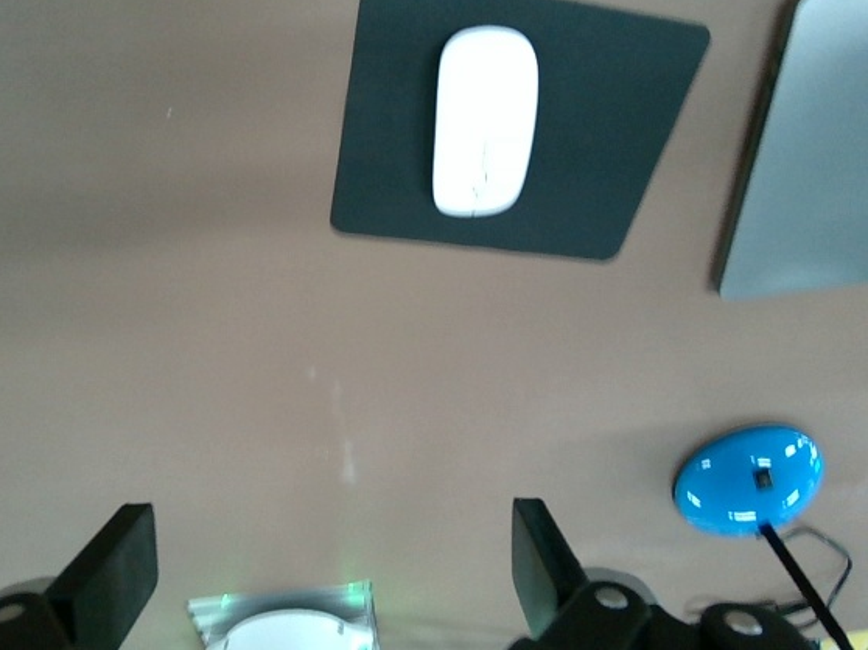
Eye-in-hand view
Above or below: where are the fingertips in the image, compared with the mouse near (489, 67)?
Below
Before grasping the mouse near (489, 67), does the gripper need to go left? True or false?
False
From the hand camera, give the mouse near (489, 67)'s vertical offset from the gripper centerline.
Up by 166 mm
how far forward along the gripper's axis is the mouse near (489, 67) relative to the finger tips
182 mm
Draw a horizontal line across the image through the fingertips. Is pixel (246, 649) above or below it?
Below
